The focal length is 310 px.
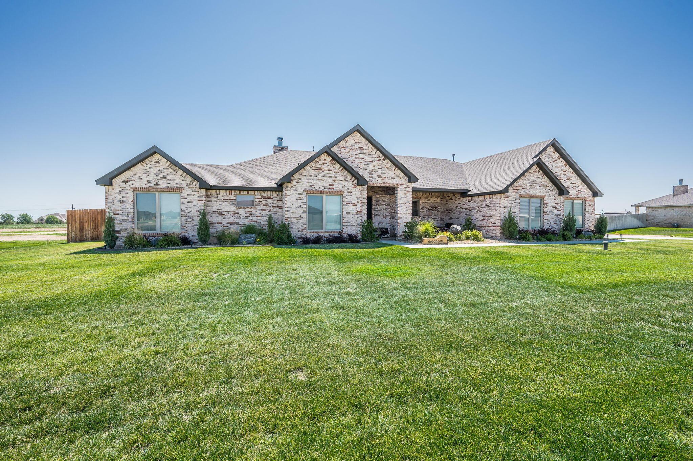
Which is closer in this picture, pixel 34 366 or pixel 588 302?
pixel 34 366

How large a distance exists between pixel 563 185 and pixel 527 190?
279 cm

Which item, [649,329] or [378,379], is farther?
[649,329]

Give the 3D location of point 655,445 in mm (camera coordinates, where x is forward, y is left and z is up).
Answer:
(2178, -2181, -1520)

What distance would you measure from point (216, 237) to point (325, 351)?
1437 centimetres

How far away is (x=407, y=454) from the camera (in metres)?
2.09

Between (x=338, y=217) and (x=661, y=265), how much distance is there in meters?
12.6

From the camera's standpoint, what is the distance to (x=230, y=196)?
16.9 m

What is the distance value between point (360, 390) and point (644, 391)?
2.61m

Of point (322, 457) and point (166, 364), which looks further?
point (166, 364)

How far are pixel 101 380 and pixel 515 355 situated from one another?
14.5 feet

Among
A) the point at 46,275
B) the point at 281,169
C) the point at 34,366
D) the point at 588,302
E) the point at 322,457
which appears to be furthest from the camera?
the point at 281,169

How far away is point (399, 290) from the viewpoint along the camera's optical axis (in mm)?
6676

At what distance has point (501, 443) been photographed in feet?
7.17

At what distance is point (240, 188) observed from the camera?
1672 cm

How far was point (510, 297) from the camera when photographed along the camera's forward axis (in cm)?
608

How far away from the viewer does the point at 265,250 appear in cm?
1281

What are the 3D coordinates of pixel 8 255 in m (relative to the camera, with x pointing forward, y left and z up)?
(11.68, 12.81, -0.96)

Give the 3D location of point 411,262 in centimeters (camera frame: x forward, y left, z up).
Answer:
(995, -211, -104)

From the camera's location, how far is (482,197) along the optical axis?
65.0ft

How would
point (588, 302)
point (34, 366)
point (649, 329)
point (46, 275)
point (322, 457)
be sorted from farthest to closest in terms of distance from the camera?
point (46, 275), point (588, 302), point (649, 329), point (34, 366), point (322, 457)

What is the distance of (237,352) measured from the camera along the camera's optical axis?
12.1ft

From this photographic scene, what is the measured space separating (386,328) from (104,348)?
3626 mm
